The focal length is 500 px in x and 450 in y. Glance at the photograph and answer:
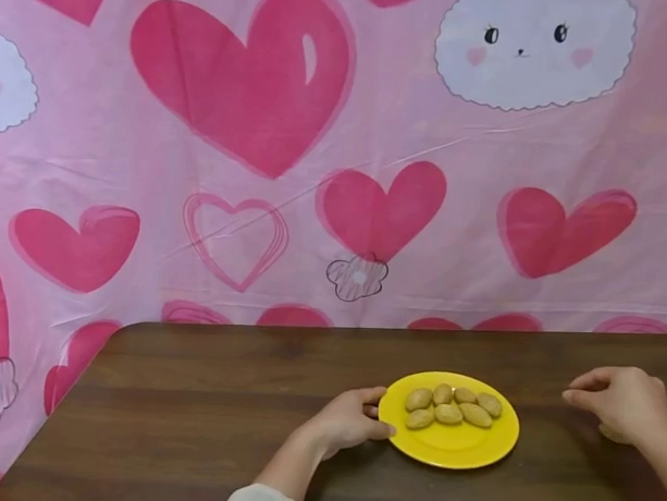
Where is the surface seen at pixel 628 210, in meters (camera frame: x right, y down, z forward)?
(0.338, -0.049, 0.605)

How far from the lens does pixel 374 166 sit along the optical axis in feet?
1.970

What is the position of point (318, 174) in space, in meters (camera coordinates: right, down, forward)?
(-0.019, -0.100, 0.612)

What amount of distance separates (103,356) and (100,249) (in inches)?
7.04

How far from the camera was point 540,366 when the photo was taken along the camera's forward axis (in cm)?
63.7

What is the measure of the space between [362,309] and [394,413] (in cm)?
19.3

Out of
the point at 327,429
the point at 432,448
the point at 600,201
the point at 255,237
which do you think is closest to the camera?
the point at 327,429

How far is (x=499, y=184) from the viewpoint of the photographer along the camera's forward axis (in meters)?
0.596

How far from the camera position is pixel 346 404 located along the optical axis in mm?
508

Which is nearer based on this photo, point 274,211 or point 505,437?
point 505,437

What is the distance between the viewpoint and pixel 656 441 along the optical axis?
0.417 metres

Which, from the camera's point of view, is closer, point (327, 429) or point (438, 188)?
point (327, 429)

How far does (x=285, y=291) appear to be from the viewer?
706 mm

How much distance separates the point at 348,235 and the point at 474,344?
243 millimetres

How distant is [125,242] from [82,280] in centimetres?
7.7

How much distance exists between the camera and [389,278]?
68.7 cm

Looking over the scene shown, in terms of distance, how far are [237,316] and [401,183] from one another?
32.5 cm

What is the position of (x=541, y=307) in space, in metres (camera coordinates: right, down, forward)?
(0.278, 0.086, 0.686)

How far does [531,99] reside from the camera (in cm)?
54.5

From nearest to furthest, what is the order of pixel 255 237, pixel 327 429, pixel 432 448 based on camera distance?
pixel 327 429, pixel 432 448, pixel 255 237

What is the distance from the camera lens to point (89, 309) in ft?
2.201

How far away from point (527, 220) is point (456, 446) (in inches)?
11.68

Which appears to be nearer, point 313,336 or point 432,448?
point 432,448
